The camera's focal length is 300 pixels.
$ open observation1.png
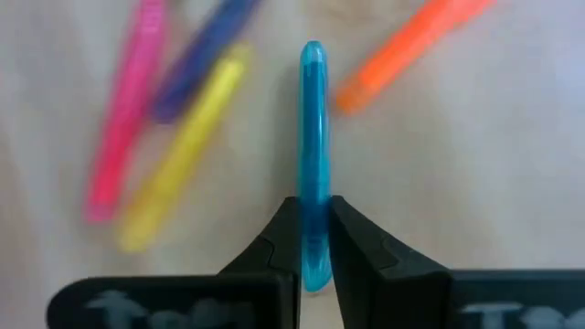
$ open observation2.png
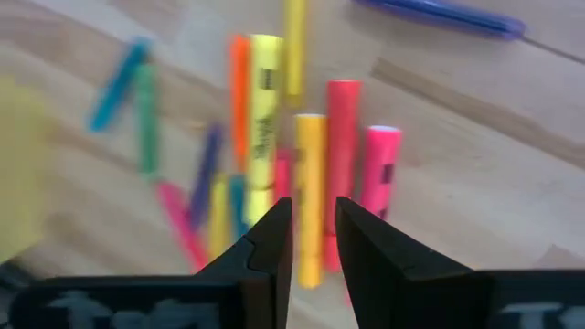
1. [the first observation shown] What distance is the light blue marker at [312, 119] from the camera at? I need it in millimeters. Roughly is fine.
The distance from the camera to the light blue marker at [312, 119] is 101 mm.
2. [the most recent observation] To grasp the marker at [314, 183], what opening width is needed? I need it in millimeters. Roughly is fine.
The marker at [314, 183] is approximately 16 mm in width.
